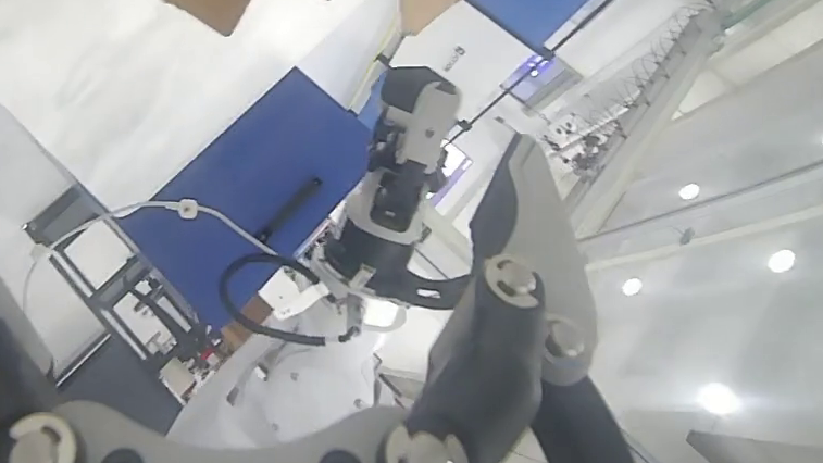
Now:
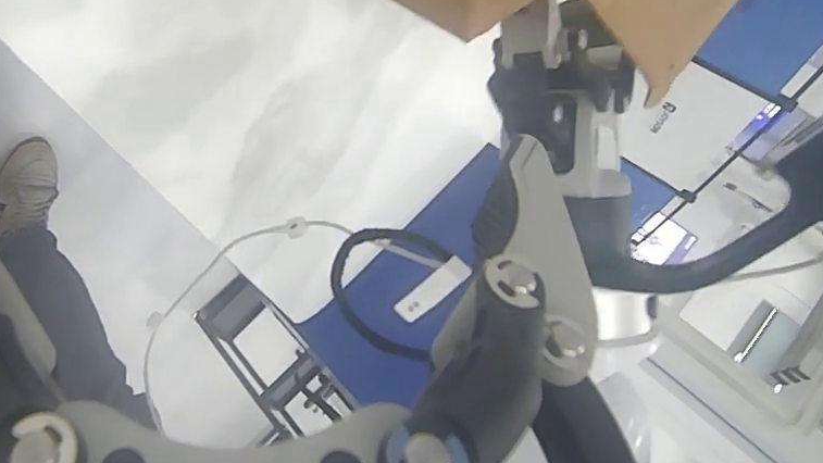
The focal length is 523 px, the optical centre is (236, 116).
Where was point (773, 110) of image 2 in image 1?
[539, 60]
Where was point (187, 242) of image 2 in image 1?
[24, 153]
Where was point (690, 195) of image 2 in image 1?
[468, 124]
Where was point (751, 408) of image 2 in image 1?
hidden
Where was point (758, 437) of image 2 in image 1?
hidden
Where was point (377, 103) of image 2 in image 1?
[193, 26]
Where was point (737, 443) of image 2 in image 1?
hidden
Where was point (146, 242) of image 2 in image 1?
out of view
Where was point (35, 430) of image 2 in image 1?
on the gripper
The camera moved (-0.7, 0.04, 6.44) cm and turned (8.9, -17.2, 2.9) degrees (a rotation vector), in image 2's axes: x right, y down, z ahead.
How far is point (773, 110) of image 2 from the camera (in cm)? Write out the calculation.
Same point in image 1: (539, 60)
Lens distortion: too large to triangulate
Estimated depth ≈ 316.0 cm
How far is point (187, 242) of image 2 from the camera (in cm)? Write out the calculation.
Same point in image 1: (24, 153)
Lens distortion: small
Without the rotation = (24, 153) rotated by (-8.9, 17.2, -2.9) degrees = (193, 238)
Shift in x = 193 − 187 = 6 px, too small to triangulate
Estimated depth ≈ 165.8 cm
